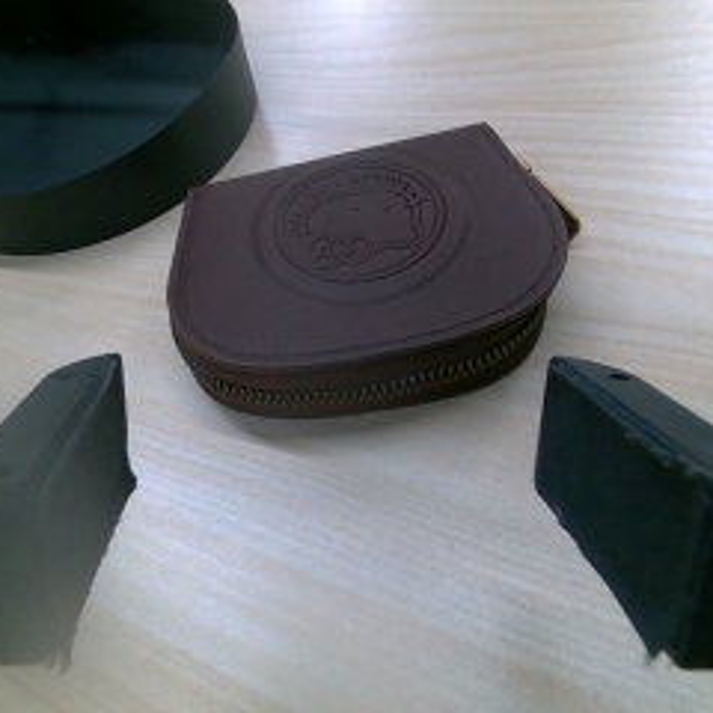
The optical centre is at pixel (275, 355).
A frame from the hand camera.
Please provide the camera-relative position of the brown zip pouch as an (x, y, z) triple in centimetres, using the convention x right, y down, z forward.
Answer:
(2.5, -2.6, 17.3)
